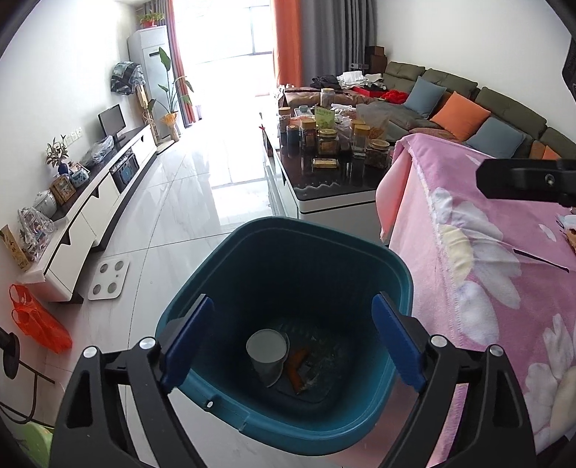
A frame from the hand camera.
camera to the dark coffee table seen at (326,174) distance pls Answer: Roughly 845 millimeters
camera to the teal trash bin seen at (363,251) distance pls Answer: Roughly 227 millimeters
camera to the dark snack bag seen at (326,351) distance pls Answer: Roughly 311 millimeters
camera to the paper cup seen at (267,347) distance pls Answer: Roughly 267 millimeters
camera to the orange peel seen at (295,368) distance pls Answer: Roughly 296 millimeters
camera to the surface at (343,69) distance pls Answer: Roughly 2781 millimeters
